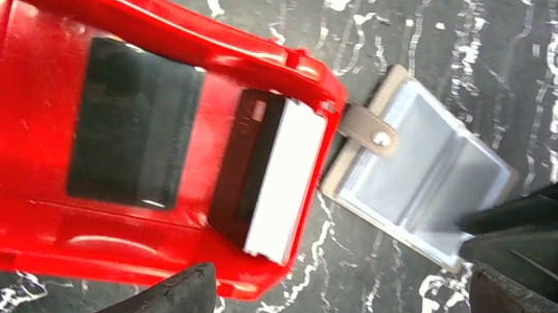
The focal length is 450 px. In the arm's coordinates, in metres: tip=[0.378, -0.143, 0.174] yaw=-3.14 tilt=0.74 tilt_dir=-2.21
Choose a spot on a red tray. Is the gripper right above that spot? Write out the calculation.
Red tray: at (16, 17)
Going straight down, the gripper lands at: (236, 190)
Error right in the picture ≈ -0.092 m
Error up in the picture ≈ 0.089 m
Picture right, in the arm's axes = (cos(yaw), sin(yaw)) = (cos(-3.14), sin(-3.14)) = (-1.000, -0.002)
Picture up, in the arm's axes = (-sin(yaw), cos(yaw)) = (0.002, -1.000)
Move = error right × picture right + error up × picture up = -0.092 × (-1.000, -0.002) + 0.089 × (0.002, -1.000) = (0.092, -0.089) m
Target = tip + move = (0.378, -0.143) + (0.092, -0.089) = (0.470, -0.232) m
Distance to move = √(0.092² + (-0.089)²) = 0.128 m
Lined up (within 0.02 m)? 0.128 ≥ 0.02, so no
